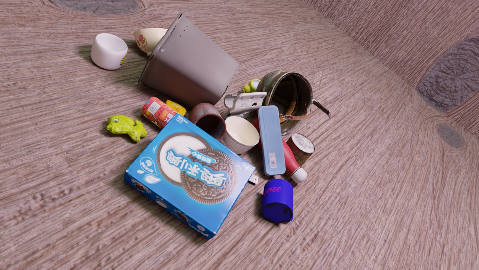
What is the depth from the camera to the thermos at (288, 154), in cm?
105.4
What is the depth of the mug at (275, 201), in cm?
90.0
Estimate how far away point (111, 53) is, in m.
0.970
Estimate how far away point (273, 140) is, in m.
0.993
